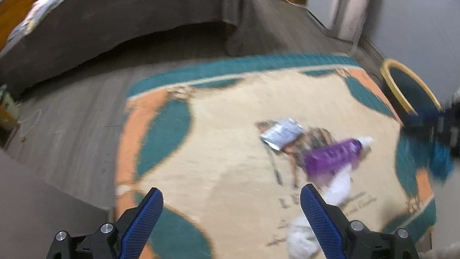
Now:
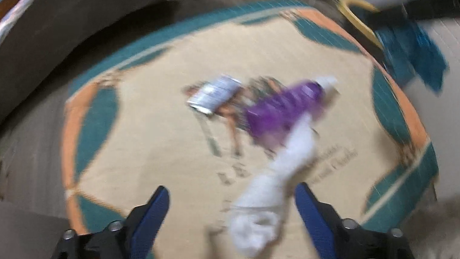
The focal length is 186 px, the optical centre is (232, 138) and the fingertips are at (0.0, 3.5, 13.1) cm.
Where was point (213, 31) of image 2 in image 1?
[281, 75]
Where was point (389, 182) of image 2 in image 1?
[395, 225]
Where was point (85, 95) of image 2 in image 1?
[154, 100]
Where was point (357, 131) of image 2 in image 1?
[380, 182]
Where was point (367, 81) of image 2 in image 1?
[394, 142]
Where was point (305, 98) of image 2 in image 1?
[350, 152]
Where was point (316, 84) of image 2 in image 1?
[358, 142]
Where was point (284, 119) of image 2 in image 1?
[333, 166]
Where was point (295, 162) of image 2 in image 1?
[336, 198]
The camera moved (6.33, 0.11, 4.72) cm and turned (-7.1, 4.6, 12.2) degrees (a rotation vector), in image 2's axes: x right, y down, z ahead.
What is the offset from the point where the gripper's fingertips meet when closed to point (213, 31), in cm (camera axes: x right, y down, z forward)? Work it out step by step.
Match in image 1: (281, 75)
Lens distortion: too large to triangulate
Depth by eye ≈ 25.8 cm
Right of the camera ≈ -3.0 cm
Down from the camera ≈ -16.7 cm
From the fingertips = (right, down, depth) - fingertips = (-3.0, -16.7, 25.8) - (0.0, 3.5, 13.1) = (-3.0, -20.2, 12.7) cm
If I closed now, would that point be between the fingertips? no
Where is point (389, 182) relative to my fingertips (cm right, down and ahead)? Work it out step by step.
Match in image 1: (395, 225)
Lens distortion: too large to triangulate
Depth by eye ≈ 15.0 cm
Right of the camera ≈ 17.7 cm
Down from the camera ≈ 5.0 cm
From the fingertips = (right, down, depth) - fingertips = (17.7, 5.0, 15.0) - (0.0, 3.5, 13.1) = (17.7, 1.5, 1.9) cm
If I closed now, would that point be between the fingertips? no
